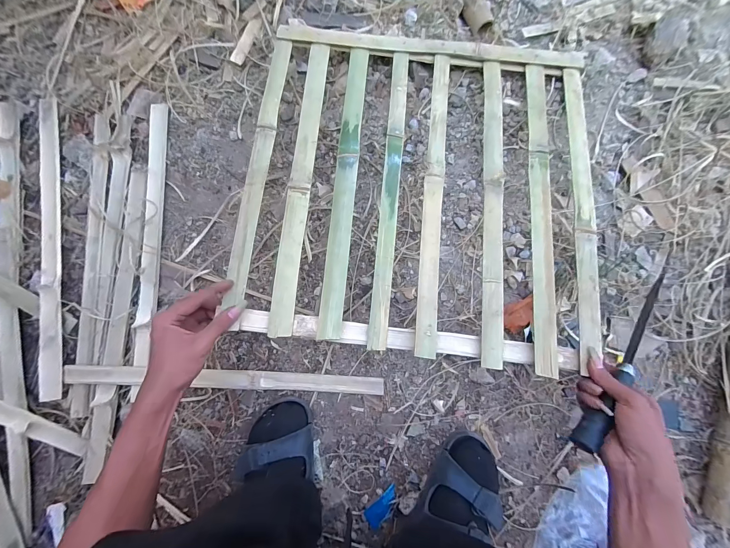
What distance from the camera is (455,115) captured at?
52.3 centimetres

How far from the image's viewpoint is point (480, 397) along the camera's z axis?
1.586 ft

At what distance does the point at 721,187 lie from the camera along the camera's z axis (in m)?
0.481

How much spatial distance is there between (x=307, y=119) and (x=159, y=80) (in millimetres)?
303

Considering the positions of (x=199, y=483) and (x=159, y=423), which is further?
(x=199, y=483)

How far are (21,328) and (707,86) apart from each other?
1147mm

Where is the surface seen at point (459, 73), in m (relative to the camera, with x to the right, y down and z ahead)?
(0.160, -0.337, 0.519)

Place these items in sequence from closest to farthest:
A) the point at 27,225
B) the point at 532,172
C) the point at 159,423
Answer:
the point at 159,423
the point at 532,172
the point at 27,225

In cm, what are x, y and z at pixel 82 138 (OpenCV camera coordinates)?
(-47.8, -23.0, 52.1)

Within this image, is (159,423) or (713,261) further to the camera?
(713,261)

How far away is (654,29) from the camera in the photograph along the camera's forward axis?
1.592ft

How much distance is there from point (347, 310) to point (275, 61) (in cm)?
41.3

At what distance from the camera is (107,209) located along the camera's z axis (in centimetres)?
51.3

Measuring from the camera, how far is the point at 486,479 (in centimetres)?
44.6

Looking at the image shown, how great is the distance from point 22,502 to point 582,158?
3.219 feet

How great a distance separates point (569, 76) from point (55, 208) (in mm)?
863

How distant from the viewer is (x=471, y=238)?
50.2cm

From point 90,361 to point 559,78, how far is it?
887 millimetres

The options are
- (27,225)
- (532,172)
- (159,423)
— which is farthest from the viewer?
(27,225)

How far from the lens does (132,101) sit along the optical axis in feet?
1.753

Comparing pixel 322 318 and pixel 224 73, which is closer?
pixel 322 318

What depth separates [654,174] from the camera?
0.474m

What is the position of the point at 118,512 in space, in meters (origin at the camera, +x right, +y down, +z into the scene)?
(-0.240, 0.231, 0.299)
